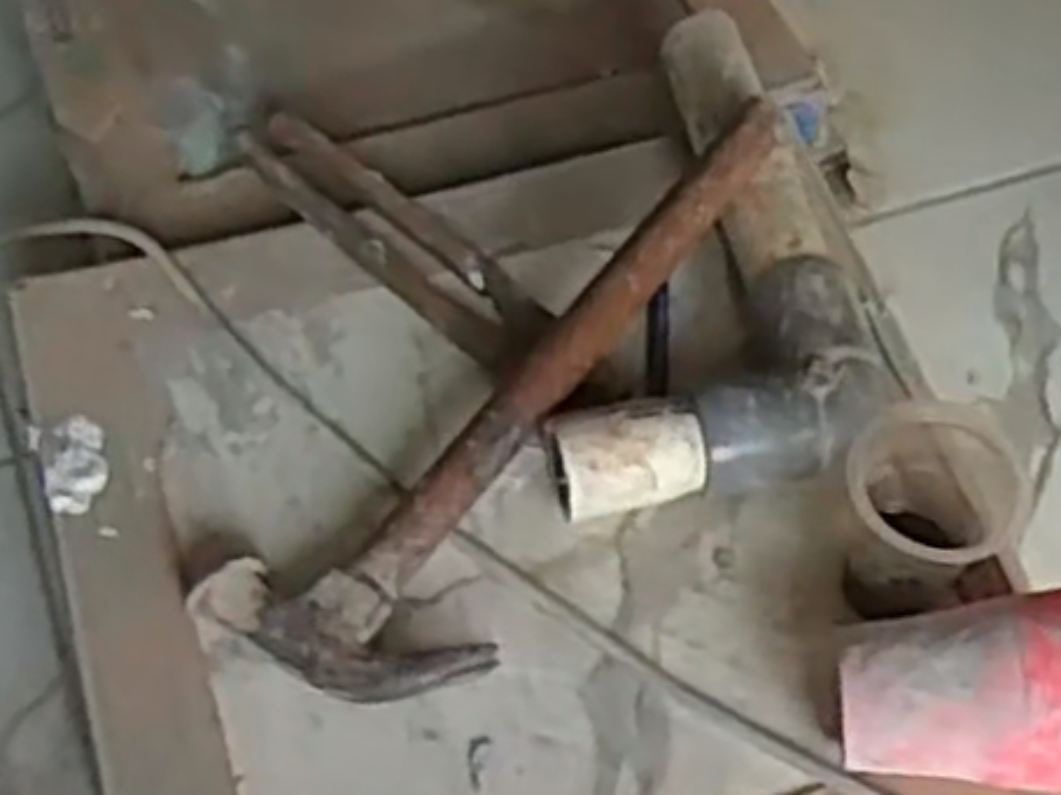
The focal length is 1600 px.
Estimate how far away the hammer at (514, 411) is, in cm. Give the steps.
Edge pixels: (777, 114), (252, 646)
Actual span across the line of sight ≈ 32.4 cm
Apparent span = √((777 - 252)² + (646 - 114)²) = 747 px
Depth = focal length × actual span / apparent span = 1600 × 32.4 / 747 = 69.4 cm
